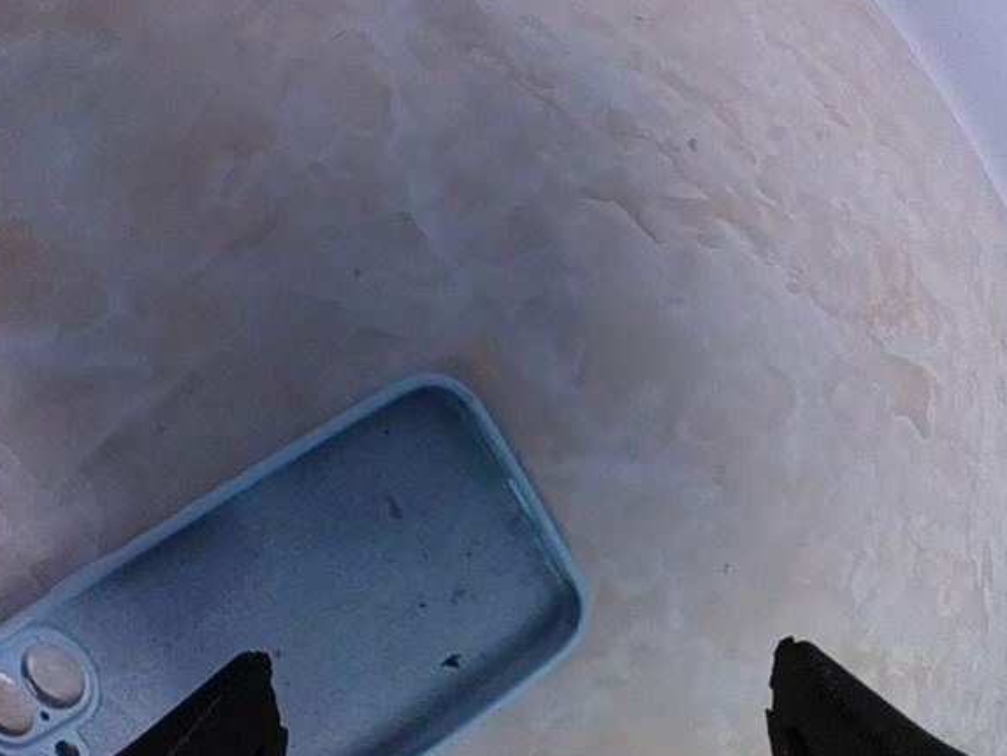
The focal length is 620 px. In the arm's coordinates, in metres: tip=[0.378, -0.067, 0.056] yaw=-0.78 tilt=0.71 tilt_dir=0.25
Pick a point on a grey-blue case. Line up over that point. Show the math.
Grey-blue case: at (387, 554)
Going straight down, the gripper lands at: (444, 628)
Offset right in the image ≈ -0.012 m
Offset up in the image ≈ 0.018 m
Image right, in the arm's axes = (cos(yaw), sin(yaw)) = (cos(-0.78), sin(-0.78)) = (0.711, -0.703)
Image up, in the arm's axes = (-sin(yaw), cos(yaw)) = (0.703, 0.711)
Move = offset right × image right + offset up × image up = -0.012 × (0.711, -0.703) + 0.018 × (0.703, 0.711) = (0.004, 0.021) m
New position = tip + move = (0.378, -0.067) + (0.004, 0.021) = (0.382, -0.046) m
Length of the move = √(0.004² + 0.021²) = 0.021 m
Lined up already (within 0.02 m)? 0.021 ≥ 0.02, so no
